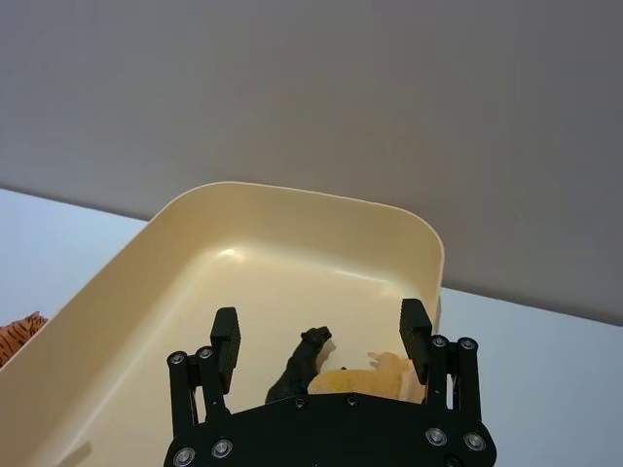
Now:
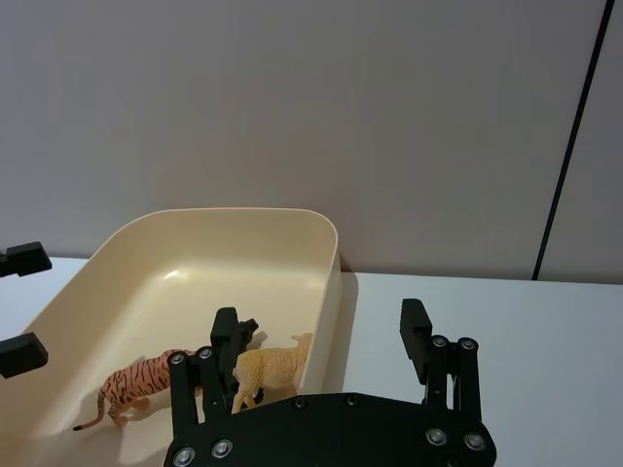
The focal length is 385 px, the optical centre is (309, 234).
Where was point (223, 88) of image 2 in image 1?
[351, 48]
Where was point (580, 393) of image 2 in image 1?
out of view
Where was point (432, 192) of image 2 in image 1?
[576, 216]
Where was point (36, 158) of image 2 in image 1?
[98, 99]
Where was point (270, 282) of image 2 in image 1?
[339, 281]
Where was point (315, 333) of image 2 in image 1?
hidden
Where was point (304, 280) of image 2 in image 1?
[380, 286]
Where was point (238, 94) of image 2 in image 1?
[369, 60]
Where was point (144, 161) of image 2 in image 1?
[224, 123]
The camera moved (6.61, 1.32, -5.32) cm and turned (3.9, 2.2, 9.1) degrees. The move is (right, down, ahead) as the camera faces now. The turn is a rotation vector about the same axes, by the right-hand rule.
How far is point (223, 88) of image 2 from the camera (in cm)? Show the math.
Match in image 1: (351, 48)
Lens distortion: small
With the camera's turn undone = (351, 48) rotated by (-3.9, -2.2, -9.1) degrees = (308, 77)
Parallax in x = 308 - 223 = 85 px
Pixels from centre = 308 - 309 = -1 px
Depth = (focal length · move right - pixels from centre · move ahead) / parallax = (385 · 6.61 - (-1) · (-5.32)) / 85 = (2544.85 - 5.32) / 85 = 2539.53 / 85 = 29.9 cm
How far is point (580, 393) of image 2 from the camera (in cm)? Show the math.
Match in image 1: out of view, so can't triangulate
Depth ≈ 28.2 cm
